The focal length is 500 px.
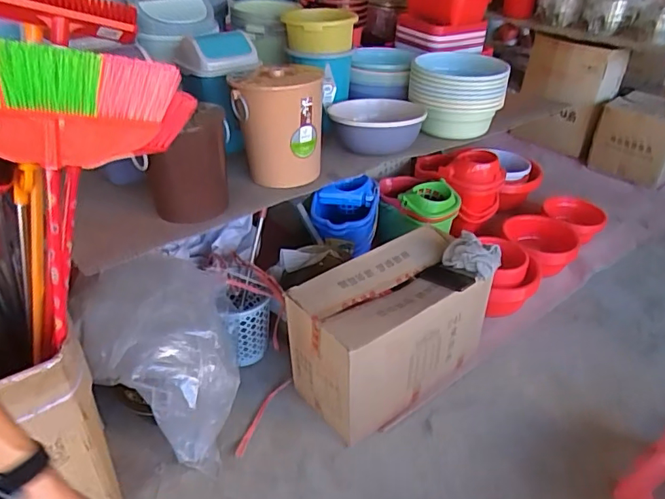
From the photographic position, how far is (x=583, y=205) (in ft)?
7.828

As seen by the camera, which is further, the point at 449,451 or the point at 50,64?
the point at 449,451

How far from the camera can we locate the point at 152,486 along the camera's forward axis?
1368 mm

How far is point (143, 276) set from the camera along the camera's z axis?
4.663ft

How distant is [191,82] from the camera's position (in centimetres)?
135.5

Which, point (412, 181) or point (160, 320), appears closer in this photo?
point (160, 320)

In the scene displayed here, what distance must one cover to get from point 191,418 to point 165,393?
0.335 feet

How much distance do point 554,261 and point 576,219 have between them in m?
0.520

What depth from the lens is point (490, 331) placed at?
1864mm

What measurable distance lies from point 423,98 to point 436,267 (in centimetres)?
57.8

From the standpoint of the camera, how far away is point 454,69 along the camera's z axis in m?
1.634

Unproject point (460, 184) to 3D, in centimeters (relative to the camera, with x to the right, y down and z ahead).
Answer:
(54.9, -27.8, 211.0)

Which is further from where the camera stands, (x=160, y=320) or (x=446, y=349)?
(x=446, y=349)

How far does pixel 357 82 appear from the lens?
67.76 inches

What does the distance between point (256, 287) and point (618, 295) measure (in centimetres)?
153.7

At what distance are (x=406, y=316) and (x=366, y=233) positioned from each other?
74.7 centimetres

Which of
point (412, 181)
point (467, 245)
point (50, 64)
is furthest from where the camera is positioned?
point (412, 181)

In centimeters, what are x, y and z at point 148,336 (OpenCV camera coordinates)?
(-47.7, 22.6, 131.2)

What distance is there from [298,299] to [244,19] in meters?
0.944

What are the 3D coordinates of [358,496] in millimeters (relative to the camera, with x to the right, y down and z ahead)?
(73, 682, 1374)

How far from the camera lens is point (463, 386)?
1.628 meters

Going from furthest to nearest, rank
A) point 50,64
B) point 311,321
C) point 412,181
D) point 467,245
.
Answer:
point 412,181, point 467,245, point 311,321, point 50,64

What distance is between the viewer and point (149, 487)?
1.364 m
